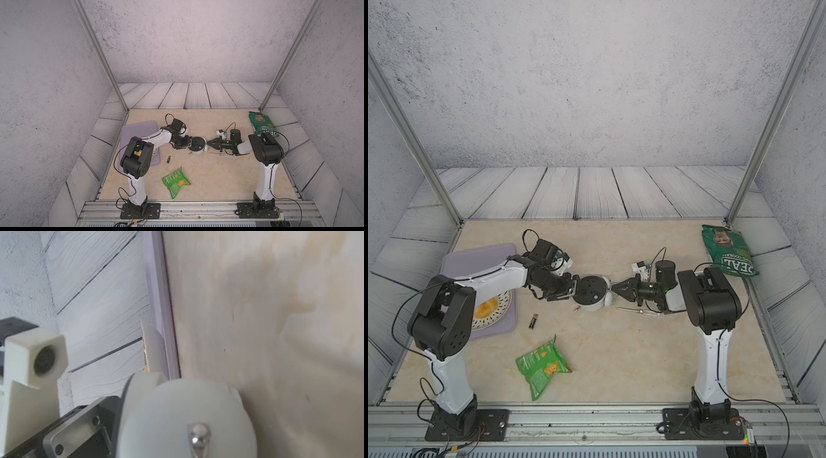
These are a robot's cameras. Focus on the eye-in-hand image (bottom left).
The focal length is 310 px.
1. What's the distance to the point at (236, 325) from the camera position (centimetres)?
About 16 cm
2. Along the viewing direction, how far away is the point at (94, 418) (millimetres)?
About 254 mm
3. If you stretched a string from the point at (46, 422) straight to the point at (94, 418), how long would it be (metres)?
About 0.04 m
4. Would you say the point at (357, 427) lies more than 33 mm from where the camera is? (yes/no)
Yes
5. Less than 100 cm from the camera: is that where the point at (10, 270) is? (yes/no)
Yes
